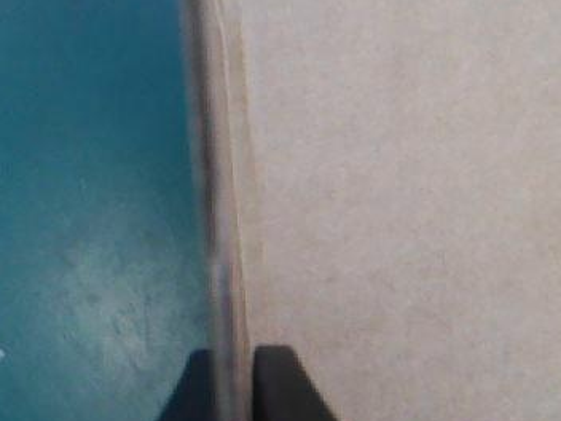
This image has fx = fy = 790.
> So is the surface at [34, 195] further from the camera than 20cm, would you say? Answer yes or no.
Yes.
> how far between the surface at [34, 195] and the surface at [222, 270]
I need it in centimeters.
~6.5cm.
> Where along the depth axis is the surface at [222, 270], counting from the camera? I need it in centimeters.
~24.7cm.
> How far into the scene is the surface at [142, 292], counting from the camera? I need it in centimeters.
~25.5cm.
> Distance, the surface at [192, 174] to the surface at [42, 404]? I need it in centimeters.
~9.7cm.
